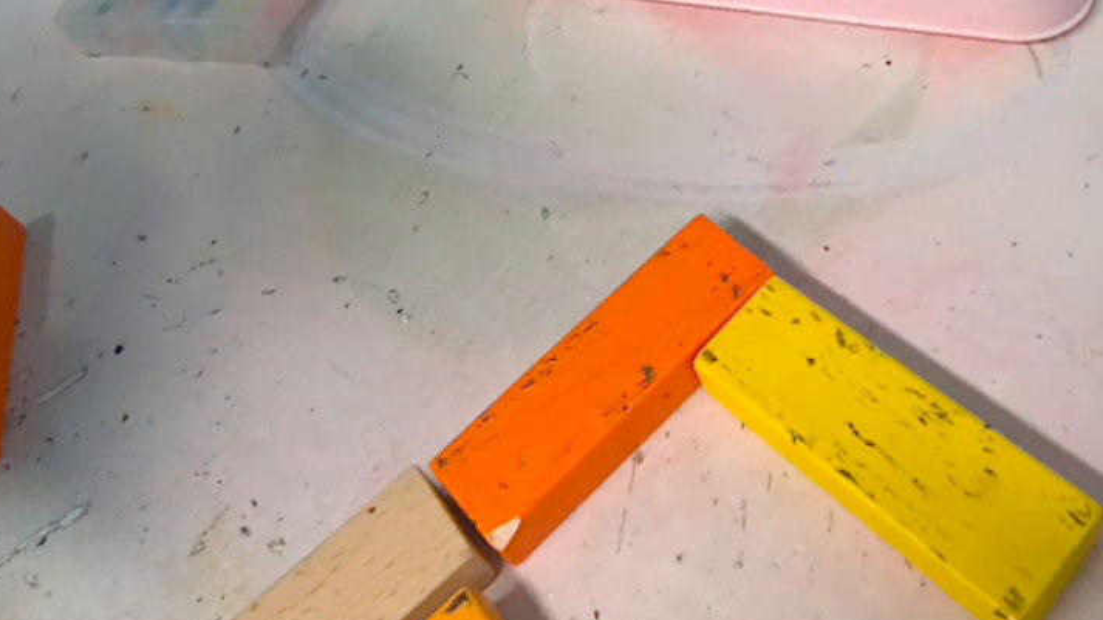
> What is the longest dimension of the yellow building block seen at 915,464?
around 0.089 m
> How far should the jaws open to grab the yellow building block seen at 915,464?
0.031 m wide.
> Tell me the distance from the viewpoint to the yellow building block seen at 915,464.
Somewhere near 0.219 m.
